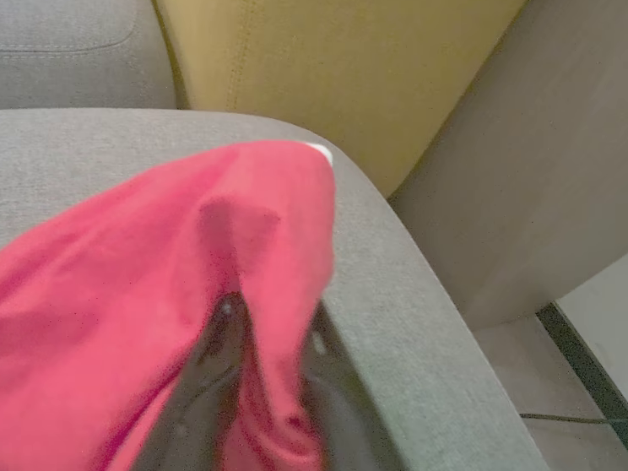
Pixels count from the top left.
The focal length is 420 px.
From the lens, the spot at pixel (x=562, y=237) is about 48.0 cm away.
The distance separating the yellow backrest @ (x=315, y=18) and the spot at pixel (x=511, y=149) is roughly 27.6 cm.
The vector from the spot at pixel (x=420, y=310) to the spot at pixel (x=365, y=297) has a length of 3.5 cm.
The estimated depth of the yellow backrest @ (x=315, y=18) from the camera is 35.4 cm.
The distance between the lens and the spot at pixel (x=365, y=297) is 22.6 cm.
The distance between the lens and the spot at pixel (x=420, y=310) is 23.9 cm.
Relative to the camera, the spot at pixel (x=446, y=12) sits at a depth of 39.3 cm.
